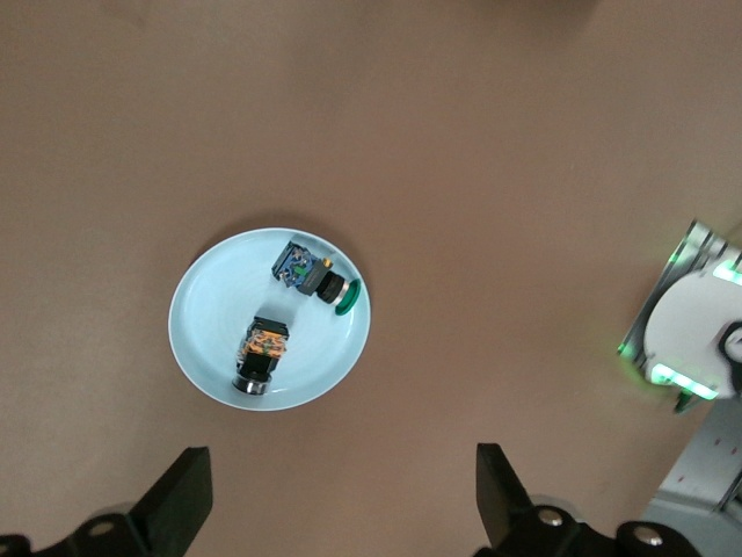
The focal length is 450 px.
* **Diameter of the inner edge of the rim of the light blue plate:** 178 mm
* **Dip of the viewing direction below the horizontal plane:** 65 degrees
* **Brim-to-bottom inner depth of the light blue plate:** 16 mm
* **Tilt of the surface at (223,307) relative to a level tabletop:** 3 degrees
